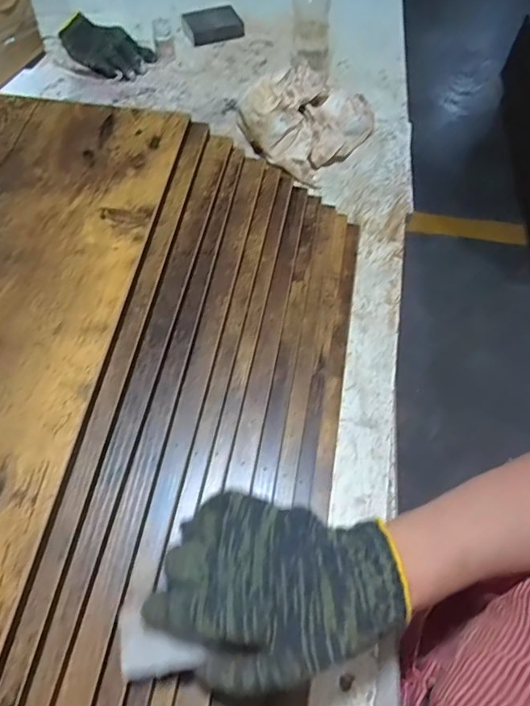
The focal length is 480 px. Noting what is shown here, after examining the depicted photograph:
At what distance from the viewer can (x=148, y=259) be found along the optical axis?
414mm

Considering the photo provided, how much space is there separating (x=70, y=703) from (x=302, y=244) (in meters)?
0.449

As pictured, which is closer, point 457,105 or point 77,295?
point 77,295

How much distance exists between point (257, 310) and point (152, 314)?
11.2 cm

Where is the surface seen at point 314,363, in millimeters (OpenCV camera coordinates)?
(50, 11, 486)

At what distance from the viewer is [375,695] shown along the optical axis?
1.225ft

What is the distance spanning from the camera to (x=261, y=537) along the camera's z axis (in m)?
0.281

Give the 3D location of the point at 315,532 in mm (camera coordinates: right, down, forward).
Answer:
(32, 112, 300)

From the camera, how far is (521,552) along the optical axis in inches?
11.95

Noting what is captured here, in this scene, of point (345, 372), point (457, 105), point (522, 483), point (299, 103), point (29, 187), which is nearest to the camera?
point (522, 483)

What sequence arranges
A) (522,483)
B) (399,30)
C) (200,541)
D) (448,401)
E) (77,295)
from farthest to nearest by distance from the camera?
1. (448,401)
2. (399,30)
3. (77,295)
4. (522,483)
5. (200,541)

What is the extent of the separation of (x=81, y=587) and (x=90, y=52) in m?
0.865

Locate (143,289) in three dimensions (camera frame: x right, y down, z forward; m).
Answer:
(-0.100, -0.053, 0.400)

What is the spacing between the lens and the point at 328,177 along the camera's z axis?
669 millimetres

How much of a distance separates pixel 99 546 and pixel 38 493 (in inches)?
2.04

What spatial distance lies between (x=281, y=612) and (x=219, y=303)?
0.262 meters

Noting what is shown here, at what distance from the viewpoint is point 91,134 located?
0.476 m

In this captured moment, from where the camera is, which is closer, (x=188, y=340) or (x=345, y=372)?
(x=188, y=340)

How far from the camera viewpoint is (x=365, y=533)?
300 mm

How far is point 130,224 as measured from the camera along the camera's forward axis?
418 millimetres

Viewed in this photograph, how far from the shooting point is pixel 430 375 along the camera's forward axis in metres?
1.372

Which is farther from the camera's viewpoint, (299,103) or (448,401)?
(448,401)

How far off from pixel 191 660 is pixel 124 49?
90.6 cm
